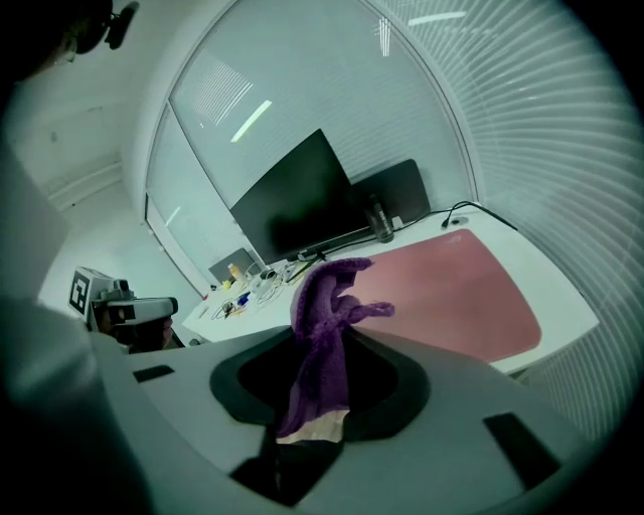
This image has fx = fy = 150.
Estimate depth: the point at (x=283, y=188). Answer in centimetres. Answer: approx. 53.2cm
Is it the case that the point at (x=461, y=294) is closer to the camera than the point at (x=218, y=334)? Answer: yes
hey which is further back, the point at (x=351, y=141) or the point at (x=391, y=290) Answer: the point at (x=351, y=141)
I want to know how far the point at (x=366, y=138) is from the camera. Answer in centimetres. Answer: approx. 50.8cm
